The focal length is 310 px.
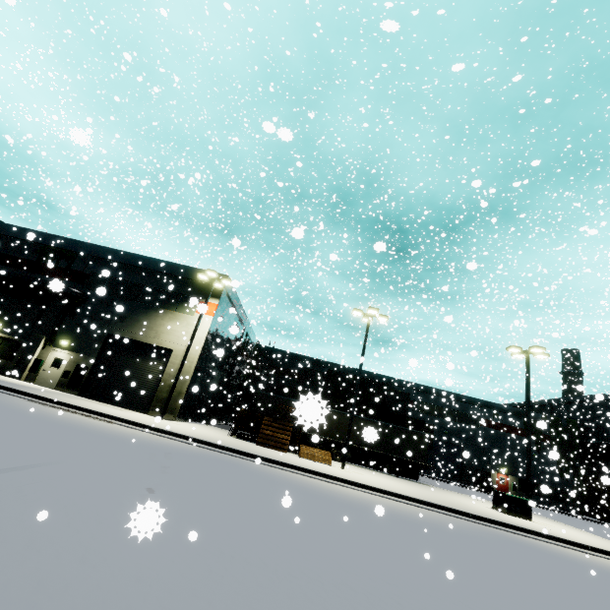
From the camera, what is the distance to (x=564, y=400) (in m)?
49.7

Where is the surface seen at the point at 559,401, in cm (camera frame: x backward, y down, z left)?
(-5055, 1552, -4041)

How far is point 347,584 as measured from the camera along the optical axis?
4.50 m

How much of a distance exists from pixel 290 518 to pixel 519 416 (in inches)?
1857

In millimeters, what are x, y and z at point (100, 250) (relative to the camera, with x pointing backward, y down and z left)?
(-24737, -4275, 16191)

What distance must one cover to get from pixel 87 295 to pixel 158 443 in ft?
54.9

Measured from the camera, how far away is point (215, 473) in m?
9.49

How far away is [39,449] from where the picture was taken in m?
7.18

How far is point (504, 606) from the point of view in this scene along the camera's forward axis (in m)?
5.25

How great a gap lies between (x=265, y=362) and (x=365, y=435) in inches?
1670

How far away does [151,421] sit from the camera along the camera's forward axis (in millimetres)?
16509

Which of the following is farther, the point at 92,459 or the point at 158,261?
the point at 158,261

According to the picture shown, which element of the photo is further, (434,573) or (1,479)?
(434,573)

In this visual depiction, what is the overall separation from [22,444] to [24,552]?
532 cm

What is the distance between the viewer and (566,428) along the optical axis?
42.0 metres

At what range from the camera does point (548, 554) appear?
10748 millimetres

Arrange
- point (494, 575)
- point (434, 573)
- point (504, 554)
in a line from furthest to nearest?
point (504, 554)
point (494, 575)
point (434, 573)

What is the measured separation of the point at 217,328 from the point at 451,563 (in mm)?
21574

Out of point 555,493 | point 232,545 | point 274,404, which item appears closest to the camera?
point 232,545

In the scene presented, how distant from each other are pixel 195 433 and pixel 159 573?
14136 mm

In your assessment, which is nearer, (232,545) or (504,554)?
(232,545)

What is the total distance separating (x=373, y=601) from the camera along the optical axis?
13.8ft

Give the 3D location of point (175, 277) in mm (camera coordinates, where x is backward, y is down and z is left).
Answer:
(-24362, -2059, 10095)
